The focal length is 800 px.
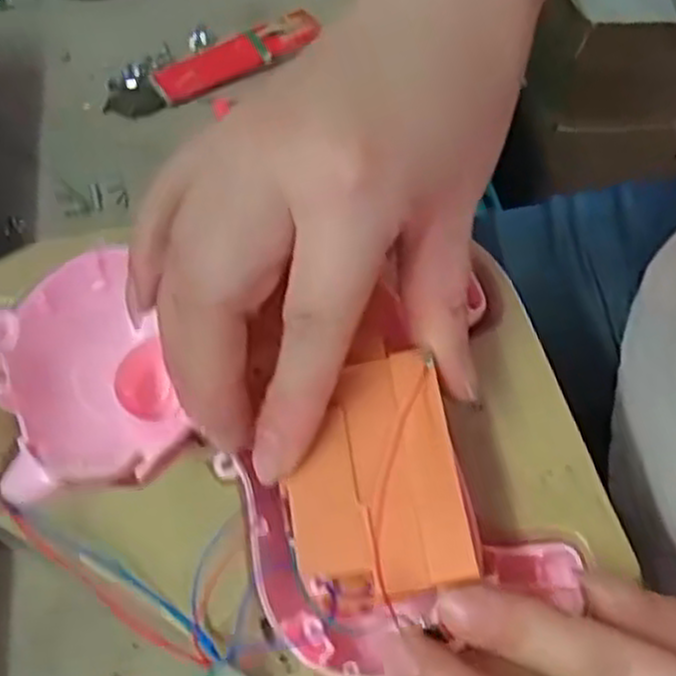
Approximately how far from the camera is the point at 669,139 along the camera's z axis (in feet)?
2.779

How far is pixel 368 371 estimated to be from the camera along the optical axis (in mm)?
215

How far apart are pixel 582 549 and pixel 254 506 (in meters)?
0.092

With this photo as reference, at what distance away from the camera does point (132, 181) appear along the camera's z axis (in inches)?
13.04

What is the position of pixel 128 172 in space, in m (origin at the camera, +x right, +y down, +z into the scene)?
(-0.087, -0.070, 0.334)

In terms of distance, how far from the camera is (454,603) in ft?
0.626

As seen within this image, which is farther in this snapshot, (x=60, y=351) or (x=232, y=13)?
(x=232, y=13)

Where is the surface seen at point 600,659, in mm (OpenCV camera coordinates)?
(59, 72, 183)

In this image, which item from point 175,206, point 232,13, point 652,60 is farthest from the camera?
point 652,60

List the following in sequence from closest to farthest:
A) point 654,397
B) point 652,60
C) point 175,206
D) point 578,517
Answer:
point 175,206 → point 578,517 → point 654,397 → point 652,60

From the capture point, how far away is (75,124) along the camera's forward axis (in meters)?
0.352

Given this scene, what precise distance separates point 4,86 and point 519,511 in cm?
29.2

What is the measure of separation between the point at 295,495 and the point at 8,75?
26.7 cm

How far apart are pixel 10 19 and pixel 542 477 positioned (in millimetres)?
327

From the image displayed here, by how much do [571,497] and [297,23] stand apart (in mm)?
251

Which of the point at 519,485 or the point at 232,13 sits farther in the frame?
the point at 232,13

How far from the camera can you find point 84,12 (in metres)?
0.383

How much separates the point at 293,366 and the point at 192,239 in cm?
4.1

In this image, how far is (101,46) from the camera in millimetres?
367

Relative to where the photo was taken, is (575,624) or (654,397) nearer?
(575,624)

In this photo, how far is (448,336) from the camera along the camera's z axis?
216mm

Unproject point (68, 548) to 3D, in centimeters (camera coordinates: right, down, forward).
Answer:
(-6.8, 5.3, 21.0)

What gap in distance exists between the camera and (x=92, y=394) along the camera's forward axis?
10.07 inches
